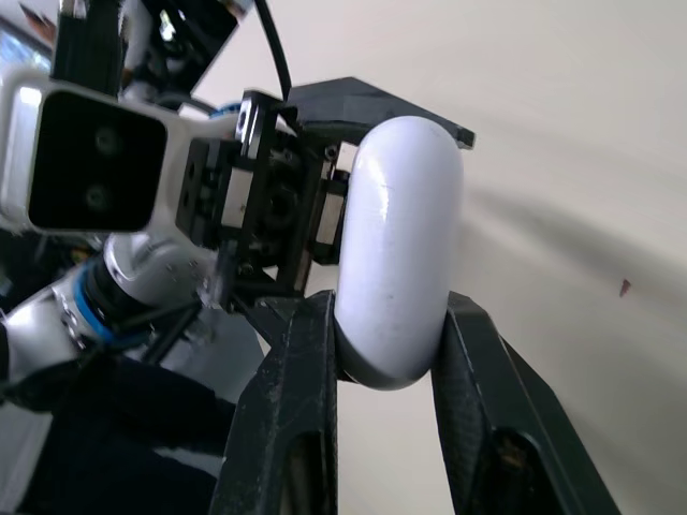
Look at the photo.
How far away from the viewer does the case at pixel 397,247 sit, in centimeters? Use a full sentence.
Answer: The case at pixel 397,247 has a depth from the camera of 7.2 cm.
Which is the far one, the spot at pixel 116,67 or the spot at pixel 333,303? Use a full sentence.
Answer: Between the spot at pixel 116,67 and the spot at pixel 333,303, the greater distance from the camera belongs to the spot at pixel 116,67.
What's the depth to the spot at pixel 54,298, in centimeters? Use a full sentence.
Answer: From the look of it, the spot at pixel 54,298 is 27.3 cm from the camera.
